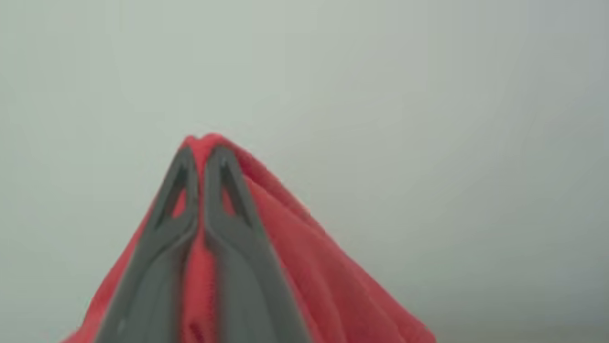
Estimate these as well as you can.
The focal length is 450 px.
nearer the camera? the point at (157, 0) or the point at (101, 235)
the point at (157, 0)
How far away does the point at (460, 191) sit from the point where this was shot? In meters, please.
0.500 m
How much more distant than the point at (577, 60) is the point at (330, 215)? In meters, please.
0.087 m
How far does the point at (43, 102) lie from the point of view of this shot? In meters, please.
0.507 m
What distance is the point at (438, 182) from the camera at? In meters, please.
0.499 m
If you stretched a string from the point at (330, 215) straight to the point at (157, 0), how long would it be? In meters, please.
0.304 m
